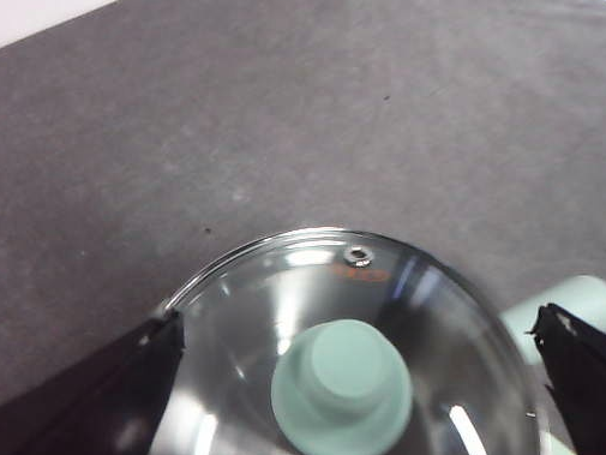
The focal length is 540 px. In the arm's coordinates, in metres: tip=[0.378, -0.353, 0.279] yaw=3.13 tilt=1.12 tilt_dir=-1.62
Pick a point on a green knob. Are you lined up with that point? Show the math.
Green knob: pixel (340, 390)
Spot straight below the gripper: (347, 448)
Error right in the image ≈ -0.003 m
Error up in the image ≈ 0.010 m
Image right, in the arm's axes = (cos(yaw), sin(yaw)) = (cos(3.13), sin(3.13)) = (-1.000, 0.012)
Image up, in the arm's axes = (-sin(yaw), cos(yaw)) = (-0.012, -1.000)
Move = error right × image right + error up × image up = -0.003 × (-1.000, 0.012) + 0.010 × (-0.012, -1.000) = (0.003, -0.010) m
Target = tip + move = (0.378, -0.353) + (0.003, -0.010) = (0.381, -0.363) m
Length of the move = √(0.003² + (-0.010)²) = 0.010 m
Lined up (within 0.02 m)? 0.010 < 0.02, so yes
